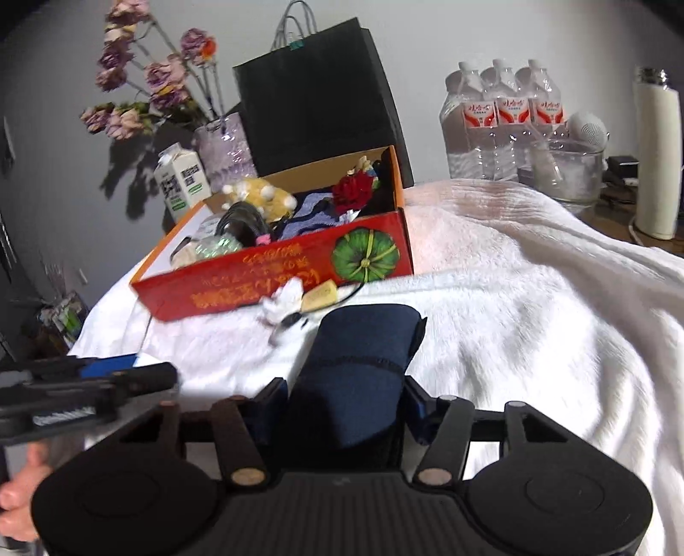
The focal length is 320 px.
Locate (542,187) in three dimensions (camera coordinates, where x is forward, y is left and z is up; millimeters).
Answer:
(268, -206, 126)

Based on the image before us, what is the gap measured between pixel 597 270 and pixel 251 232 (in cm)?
32.7

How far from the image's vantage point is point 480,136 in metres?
0.449

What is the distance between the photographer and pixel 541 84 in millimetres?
350

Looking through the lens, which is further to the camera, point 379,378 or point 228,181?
point 228,181

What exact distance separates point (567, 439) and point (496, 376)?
97 mm

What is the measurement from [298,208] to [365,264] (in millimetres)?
189

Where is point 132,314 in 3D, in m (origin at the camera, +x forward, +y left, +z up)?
(0.365, 0.289, -0.008)

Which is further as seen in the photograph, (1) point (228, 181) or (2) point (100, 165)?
(2) point (100, 165)

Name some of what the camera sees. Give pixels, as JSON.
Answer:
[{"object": "dark blue pouch", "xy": [363, 354]}]

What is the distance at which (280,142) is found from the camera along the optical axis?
19.05 inches

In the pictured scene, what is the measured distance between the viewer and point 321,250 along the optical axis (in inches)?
10.29

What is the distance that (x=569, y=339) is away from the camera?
0.544ft

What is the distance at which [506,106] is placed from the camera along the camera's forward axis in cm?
39.0

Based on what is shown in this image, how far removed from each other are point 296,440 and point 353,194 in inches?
11.70

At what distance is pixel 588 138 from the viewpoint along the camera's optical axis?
0.350 metres

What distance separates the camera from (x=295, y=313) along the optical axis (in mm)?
256

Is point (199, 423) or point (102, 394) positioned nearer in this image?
point (199, 423)
